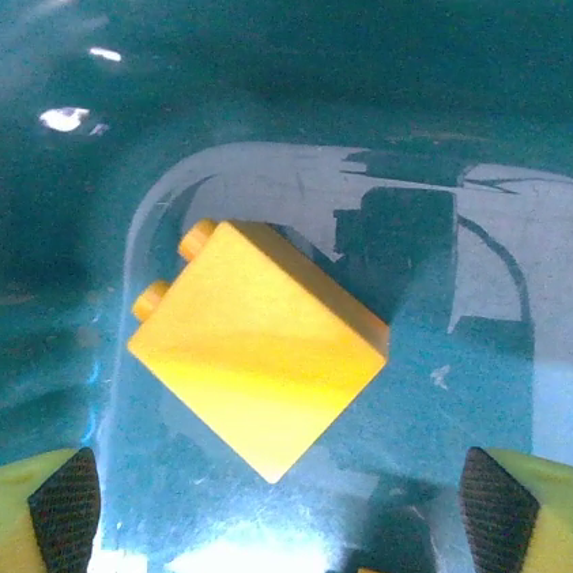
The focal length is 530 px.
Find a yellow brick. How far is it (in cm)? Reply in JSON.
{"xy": [256, 339], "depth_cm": 9.6}
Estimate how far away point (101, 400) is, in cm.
13.9
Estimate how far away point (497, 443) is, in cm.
11.9
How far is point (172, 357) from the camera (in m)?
0.100
